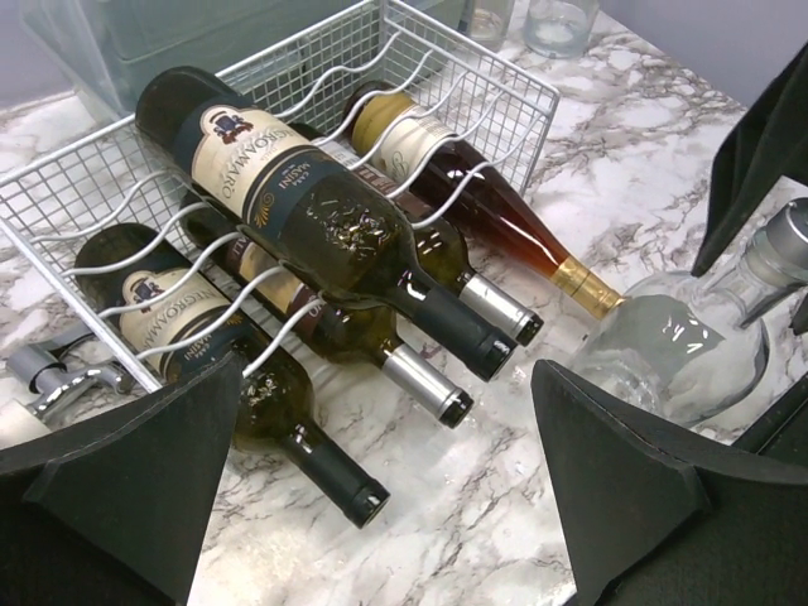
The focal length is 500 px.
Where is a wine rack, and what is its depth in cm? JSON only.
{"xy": [287, 81], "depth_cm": 43.2}
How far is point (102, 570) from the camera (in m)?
0.08
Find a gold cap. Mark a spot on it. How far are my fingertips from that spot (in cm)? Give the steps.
Where the fingertips would meet: at (385, 371), depth ≈ 14.9 cm
Gold cap: at (573, 277), depth ≈ 43.4 cm
Ahead = object depth - fingertip depth = 43.4 - 14.9 = 28.5 cm
Right of the fingertips ≈ 15.2 cm
Down from the fingertips ≈ -4.7 cm
Distance = √(ahead² + right² + down²) = √(28.5² + 15.2² + (-4.7)²) = 32.6 cm
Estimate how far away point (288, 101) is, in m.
0.45
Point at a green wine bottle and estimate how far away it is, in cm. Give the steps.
Pixel: (296, 201)
Edge pixels: (291, 268), (360, 181)
Apparent span = √((360 - 291)² + (268 - 181)²) = 111 px
Physical span ≈ 6.7 cm
Distance = focal length · physical span / apparent span = 500 · 6.7 / 111 = 30.2 cm
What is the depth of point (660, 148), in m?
0.60
